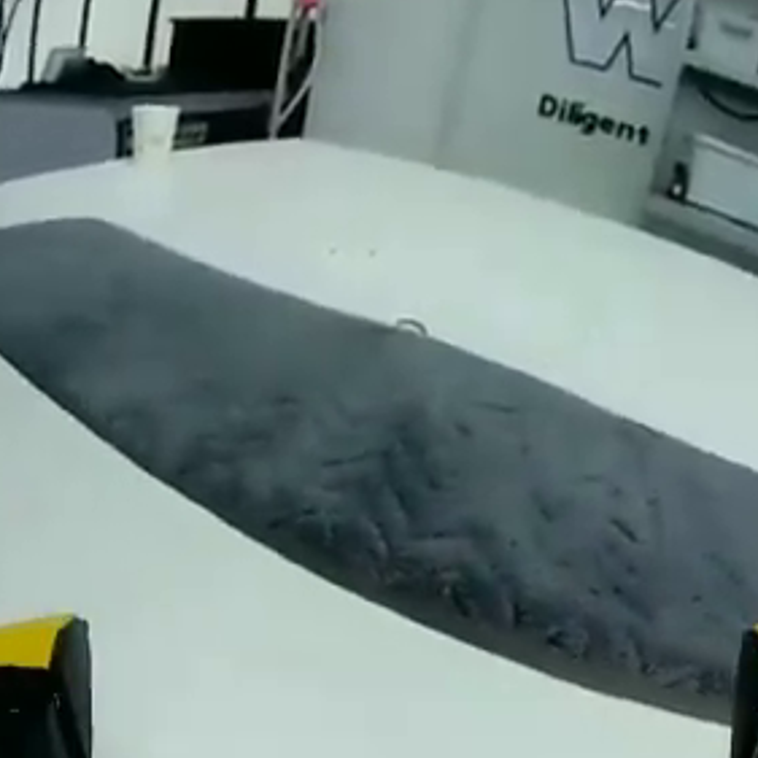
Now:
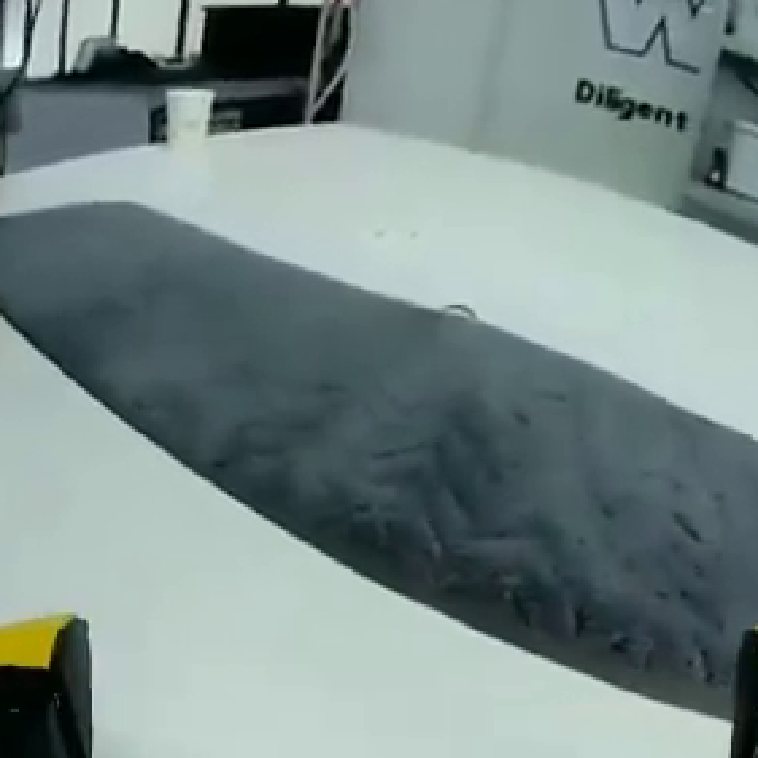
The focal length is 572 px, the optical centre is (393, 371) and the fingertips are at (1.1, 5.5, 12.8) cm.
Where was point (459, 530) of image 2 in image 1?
[402, 531]
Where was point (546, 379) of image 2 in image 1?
[492, 391]
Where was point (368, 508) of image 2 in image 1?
[315, 511]
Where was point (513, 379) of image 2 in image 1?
[459, 391]
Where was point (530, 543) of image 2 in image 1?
[465, 543]
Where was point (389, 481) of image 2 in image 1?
[340, 487]
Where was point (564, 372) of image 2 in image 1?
[511, 385]
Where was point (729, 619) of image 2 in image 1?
[662, 614]
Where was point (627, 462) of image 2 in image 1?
[568, 469]
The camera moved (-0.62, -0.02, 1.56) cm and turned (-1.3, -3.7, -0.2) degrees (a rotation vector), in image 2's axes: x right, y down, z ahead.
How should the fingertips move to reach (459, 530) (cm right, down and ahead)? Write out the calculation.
In image 1: (402, 531)
Lens distortion: too large to triangulate
Depth by eye: about 19.6 cm
Right of the camera: about 2.3 cm
Down from the camera: about 5.6 cm
Offset = (right, down, depth) - fingertips = (2.3, 5.6, 19.6) - (1.1, 5.5, 12.8) = (1.2, 0.1, 6.8) cm
Would the fingertips close on that exact spot? no
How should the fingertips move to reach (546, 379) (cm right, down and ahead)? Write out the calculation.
In image 1: (492, 391)
Lens distortion: too large to triangulate
Depth by eye: about 29.6 cm
Right of the camera: about 8.1 cm
Down from the camera: about 0.4 cm
Offset = (right, down, depth) - fingertips = (8.1, 0.4, 29.6) - (1.1, 5.5, 12.8) = (7.0, -5.1, 16.8) cm
Would the fingertips close on that exact spot? no
